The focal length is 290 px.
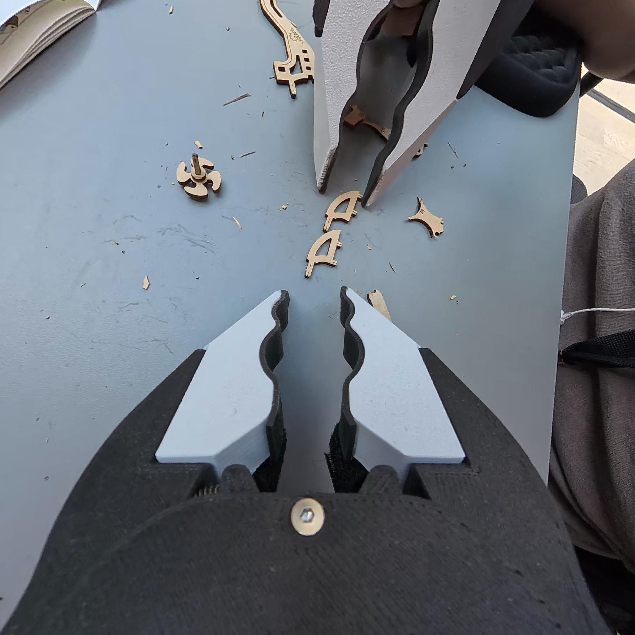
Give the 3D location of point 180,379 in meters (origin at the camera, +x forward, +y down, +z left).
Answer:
(0.083, 0.018, 0.040)

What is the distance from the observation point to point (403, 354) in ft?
0.30

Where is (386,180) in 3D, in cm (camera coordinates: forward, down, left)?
(16.3, -7.7, -3.9)

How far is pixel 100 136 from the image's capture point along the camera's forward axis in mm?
145

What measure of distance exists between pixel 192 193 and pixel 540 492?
0.564 ft

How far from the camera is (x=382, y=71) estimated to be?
20.1 cm

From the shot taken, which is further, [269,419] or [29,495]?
[29,495]

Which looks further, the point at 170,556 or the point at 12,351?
the point at 12,351

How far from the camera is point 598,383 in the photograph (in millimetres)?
194

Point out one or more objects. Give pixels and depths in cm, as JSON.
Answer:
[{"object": "peg", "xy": [198, 178], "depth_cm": 14.6}]

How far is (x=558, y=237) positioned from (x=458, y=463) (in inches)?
9.47

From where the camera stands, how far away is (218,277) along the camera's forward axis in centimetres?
14.9

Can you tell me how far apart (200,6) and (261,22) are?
36mm

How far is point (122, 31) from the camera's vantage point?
157mm

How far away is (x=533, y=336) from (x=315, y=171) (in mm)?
184

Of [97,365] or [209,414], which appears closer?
[209,414]

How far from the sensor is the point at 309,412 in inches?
5.91

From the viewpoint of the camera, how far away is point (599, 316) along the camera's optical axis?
0.644 ft
